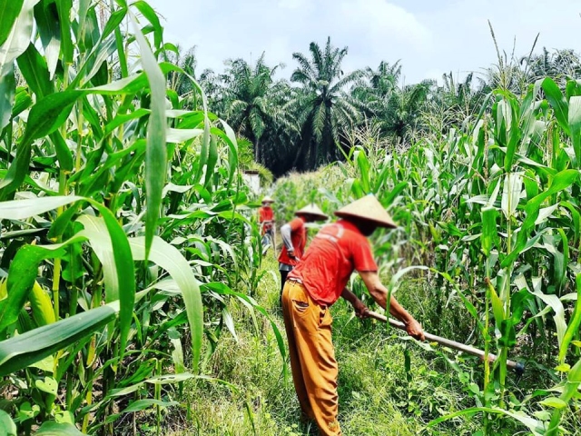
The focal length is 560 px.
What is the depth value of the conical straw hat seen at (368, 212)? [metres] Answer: Looks like 3.877 m.
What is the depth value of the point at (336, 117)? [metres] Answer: Looks like 5.509 m.
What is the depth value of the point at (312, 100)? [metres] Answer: Looks like 5.676 m.
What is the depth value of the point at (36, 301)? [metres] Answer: Looks like 5.031 m.
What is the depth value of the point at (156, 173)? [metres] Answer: Looks like 3.313 m.
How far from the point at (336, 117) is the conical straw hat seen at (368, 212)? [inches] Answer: Somewhere around 74.3 in.
